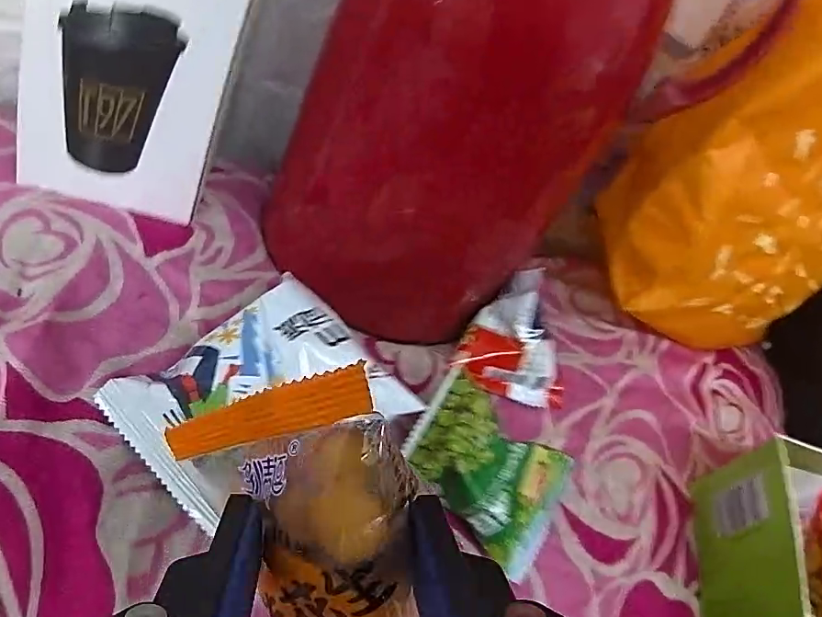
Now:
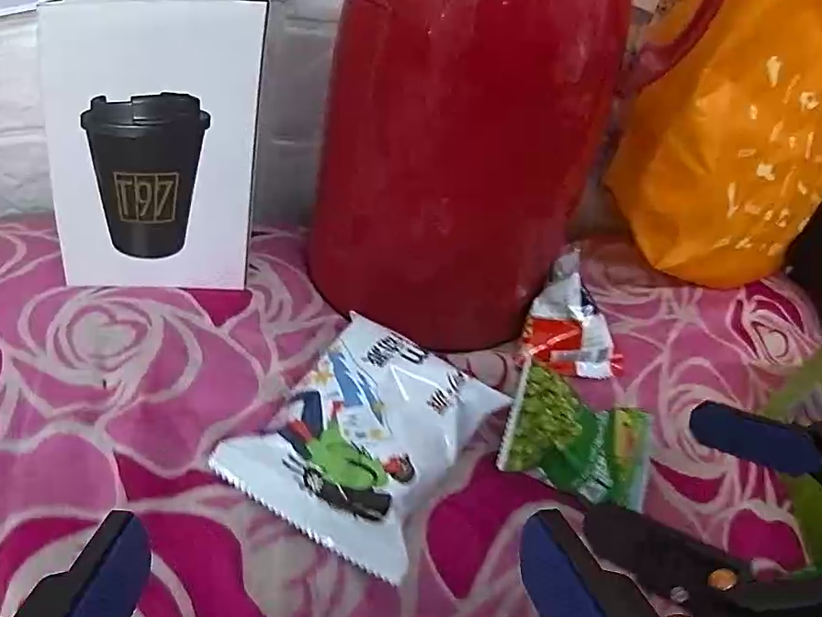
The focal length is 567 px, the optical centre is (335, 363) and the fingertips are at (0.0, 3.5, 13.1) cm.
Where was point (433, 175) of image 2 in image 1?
[412, 153]
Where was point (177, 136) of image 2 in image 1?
[150, 55]
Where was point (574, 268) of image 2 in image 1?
[534, 285]
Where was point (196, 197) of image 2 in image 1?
[156, 121]
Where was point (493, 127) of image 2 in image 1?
[484, 117]
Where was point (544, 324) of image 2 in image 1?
[486, 335]
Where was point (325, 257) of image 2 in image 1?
[281, 210]
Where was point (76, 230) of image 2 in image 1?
[34, 130]
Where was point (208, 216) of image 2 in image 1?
[165, 143]
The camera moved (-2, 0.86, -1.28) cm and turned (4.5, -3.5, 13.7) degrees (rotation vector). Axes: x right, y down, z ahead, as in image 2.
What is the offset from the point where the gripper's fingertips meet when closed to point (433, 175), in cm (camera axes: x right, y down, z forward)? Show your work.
Same point in image 1: (412, 153)
Lens distortion: too large to triangulate
Estimated depth: about 22.6 cm
Right of the camera: about 4.1 cm
Down from the camera: about -7.9 cm
Offset = (right, down, depth) - fingertips = (4.1, -7.9, 22.6) - (0.0, 3.5, 13.1) = (4.1, -11.4, 9.5) cm
If I closed now, would that point be between the fingertips? no
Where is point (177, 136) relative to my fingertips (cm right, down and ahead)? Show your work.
Same point in image 1: (150, 55)
Lens distortion: too large to triangulate
Estimated depth: about 22.0 cm
Right of the camera: about -6.7 cm
Down from the camera: about -9.6 cm
Offset = (right, down, depth) - fingertips = (-6.7, -9.6, 22.0) - (0.0, 3.5, 13.1) = (-6.7, -13.1, 8.9) cm
If I closed now, would that point be between the fingertips? no
